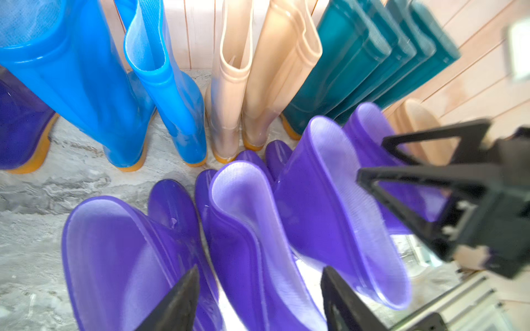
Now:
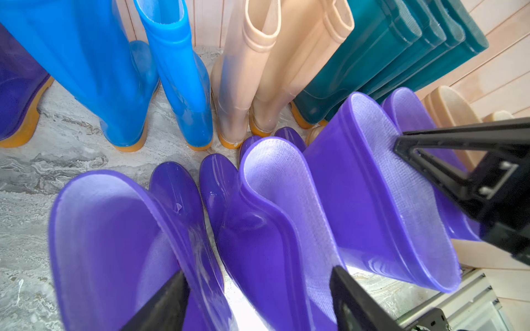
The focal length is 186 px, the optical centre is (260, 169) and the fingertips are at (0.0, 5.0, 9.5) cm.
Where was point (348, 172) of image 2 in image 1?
[315, 186]
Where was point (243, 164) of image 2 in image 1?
[212, 186]
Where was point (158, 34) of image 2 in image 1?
[146, 78]
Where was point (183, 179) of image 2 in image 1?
[179, 195]
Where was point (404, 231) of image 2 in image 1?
[358, 248]
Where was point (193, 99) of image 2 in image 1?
[183, 125]
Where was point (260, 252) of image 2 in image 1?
[235, 262]
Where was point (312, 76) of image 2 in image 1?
[292, 96]
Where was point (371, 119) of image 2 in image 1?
[331, 141]
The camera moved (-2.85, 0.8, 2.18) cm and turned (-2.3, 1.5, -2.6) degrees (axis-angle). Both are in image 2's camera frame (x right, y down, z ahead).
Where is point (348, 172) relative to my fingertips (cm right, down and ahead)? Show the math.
In image 1: (315, 186)
Lens distortion: small
Corrected for the turn = (315, 186) rotated by (2.3, -1.5, 2.6) degrees = (309, 181)
Disparity in x = 309 − 348 = -39 px
Pixels from centre = 309 − 260 = 49 px
Depth = (focal length × move right − pixels from centre × move ahead) / disparity = (186 × (-2.85) − 49 × 2.18) / (-39) = (-530.1 − 106.82) / (-39) = -636.92 / (-39) = 16.3 cm
Right of the camera = (x − centre x) × depth / focal length = (348 − 260) × 16.3 / 186 = 7.7 cm
Down from the camera = (y − centre y) × depth / focal length = (172 − 169) × 16.3 / 186 = 0.3 cm
From the fingertips = (right, down, depth) − fingertips = (7.7, 0.3, 16.3) − (0.0, 5.0, 9.5) = (7.7, -4.7, 6.8) cm
Is that point where the fingertips would close? no
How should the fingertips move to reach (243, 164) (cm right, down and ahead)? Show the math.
In image 1: (212, 186)
Lens distortion: small
Corrected for the turn = (212, 186) rotated by (2.3, -1.5, 2.6) degrees = (206, 176)
Disparity in x = 206 − 243 = -37 px
Pixels from centre = 206 − 260 = -54 px
Depth = (focal length × move right − pixels from centre × move ahead) / disparity = (186 × (-2.85) − (-54) × 2.18) / (-37) = (-530.1 − (-117.72)) / (-37) = -412.38 / (-37) = 11.1 cm
Right of the camera = (x − centre x) × depth / focal length = (243 − 260) × 11.1 / 186 = -1.0 cm
Down from the camera = (y − centre y) × depth / focal length = (164 − 169) × 11.1 / 186 = -0.3 cm
From the fingertips = (right, down, depth) − fingertips = (-1.0, -0.3, 11.1) − (0.0, 5.0, 9.5) = (-1.0, -5.3, 1.6) cm
Is that point where the fingertips would close? no
